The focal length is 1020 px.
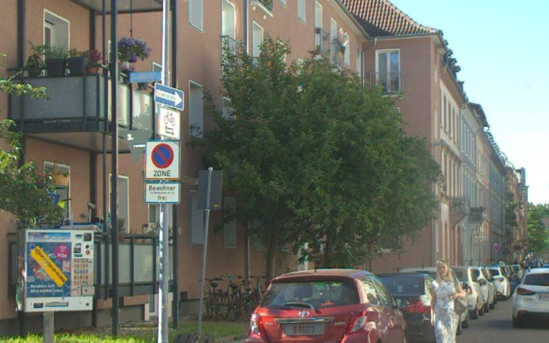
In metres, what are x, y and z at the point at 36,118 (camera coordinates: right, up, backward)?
(-4.20, 0.88, -18.19)

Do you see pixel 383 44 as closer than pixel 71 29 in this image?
No

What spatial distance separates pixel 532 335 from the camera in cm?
2160

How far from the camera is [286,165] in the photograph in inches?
1004

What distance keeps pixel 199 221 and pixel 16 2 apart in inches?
413

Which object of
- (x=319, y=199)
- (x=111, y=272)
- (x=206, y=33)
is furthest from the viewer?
(x=206, y=33)

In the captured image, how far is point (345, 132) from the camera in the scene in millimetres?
25587

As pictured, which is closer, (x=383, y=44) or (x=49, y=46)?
(x=49, y=46)

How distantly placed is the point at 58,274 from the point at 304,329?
10.9 ft

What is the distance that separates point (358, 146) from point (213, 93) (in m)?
5.33

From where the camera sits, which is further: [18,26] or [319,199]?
[319,199]

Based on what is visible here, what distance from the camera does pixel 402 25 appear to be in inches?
2070

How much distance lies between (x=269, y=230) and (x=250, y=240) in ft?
11.2

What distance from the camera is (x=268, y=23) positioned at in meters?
35.1

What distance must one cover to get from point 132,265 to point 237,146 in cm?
849

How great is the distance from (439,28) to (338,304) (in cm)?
4572

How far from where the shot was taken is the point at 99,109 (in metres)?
18.0

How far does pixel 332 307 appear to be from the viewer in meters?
12.4

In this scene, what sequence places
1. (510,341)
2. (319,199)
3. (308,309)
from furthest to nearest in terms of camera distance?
(319,199), (510,341), (308,309)

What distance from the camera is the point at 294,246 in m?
33.9

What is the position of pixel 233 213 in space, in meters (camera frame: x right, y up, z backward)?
(-1.10, -1.09, -27.40)

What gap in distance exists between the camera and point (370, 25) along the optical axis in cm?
5300

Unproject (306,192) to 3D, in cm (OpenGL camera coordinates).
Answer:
(79, -51, -2522)
